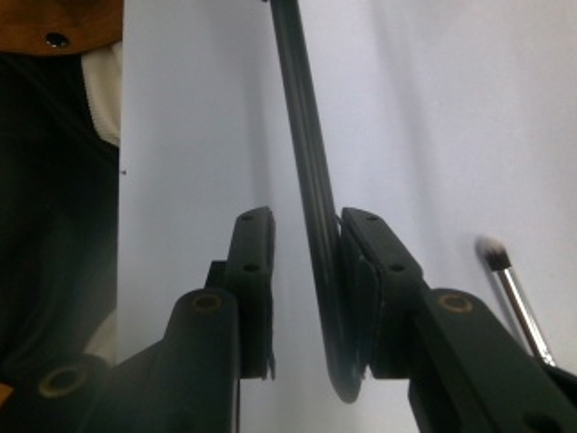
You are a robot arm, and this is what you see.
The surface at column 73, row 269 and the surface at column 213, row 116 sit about 131 millimeters from each other.
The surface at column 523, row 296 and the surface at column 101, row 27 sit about 310 millimeters from each other.
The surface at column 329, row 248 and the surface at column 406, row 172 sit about 88 millimeters from each other.
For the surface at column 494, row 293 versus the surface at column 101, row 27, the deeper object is the surface at column 101, row 27.
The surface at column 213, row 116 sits 173 millimeters from the camera.
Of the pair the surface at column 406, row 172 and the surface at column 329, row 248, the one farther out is the surface at column 406, row 172.
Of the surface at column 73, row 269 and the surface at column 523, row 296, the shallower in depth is the surface at column 523, row 296.
